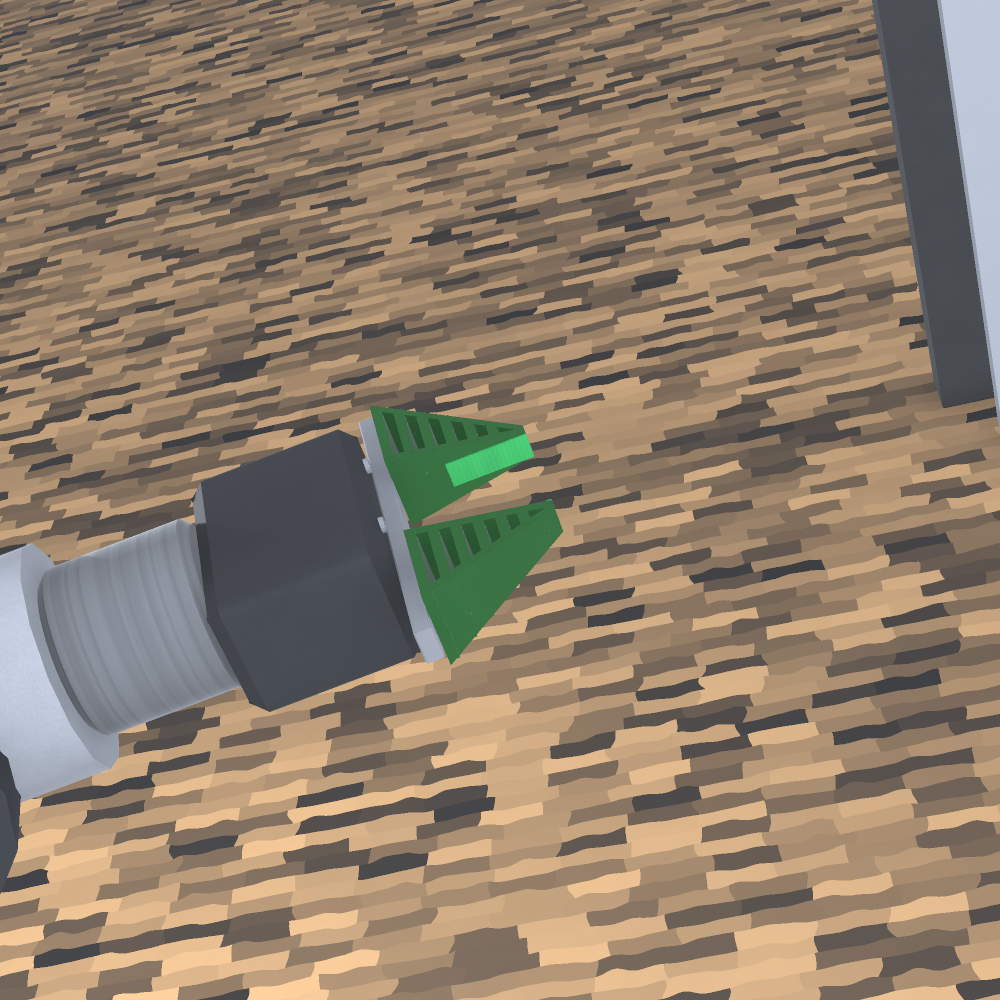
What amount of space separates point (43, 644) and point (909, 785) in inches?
59.36

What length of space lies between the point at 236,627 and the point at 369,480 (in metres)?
0.069

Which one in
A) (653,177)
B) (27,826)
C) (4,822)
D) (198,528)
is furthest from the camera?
(653,177)

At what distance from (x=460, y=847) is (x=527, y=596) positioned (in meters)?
0.403

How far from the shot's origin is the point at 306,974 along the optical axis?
2021 mm

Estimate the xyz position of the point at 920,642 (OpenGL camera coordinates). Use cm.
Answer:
(43.9, -14.9, -219.0)

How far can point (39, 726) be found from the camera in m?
0.627

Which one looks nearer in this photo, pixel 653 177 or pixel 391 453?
pixel 391 453

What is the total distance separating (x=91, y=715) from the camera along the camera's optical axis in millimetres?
640

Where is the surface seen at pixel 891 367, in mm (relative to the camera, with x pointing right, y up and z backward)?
(491, 166, -2629)

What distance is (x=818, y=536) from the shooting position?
2383 mm

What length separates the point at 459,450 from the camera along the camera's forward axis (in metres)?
0.670

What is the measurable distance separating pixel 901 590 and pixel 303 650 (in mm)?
1711

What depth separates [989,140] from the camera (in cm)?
222.9

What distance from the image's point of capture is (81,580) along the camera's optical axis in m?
0.641

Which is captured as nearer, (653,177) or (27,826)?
(27,826)

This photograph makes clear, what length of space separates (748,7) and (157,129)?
3.657 ft

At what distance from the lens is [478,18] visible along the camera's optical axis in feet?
13.008

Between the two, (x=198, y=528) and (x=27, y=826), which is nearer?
(x=198, y=528)

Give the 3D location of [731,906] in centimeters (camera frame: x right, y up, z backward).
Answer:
(21.6, -37.9, -195.4)

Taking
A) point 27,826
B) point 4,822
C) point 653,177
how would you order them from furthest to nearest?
point 653,177 > point 27,826 > point 4,822

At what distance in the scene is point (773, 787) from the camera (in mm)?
2069

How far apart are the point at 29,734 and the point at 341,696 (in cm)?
174.3
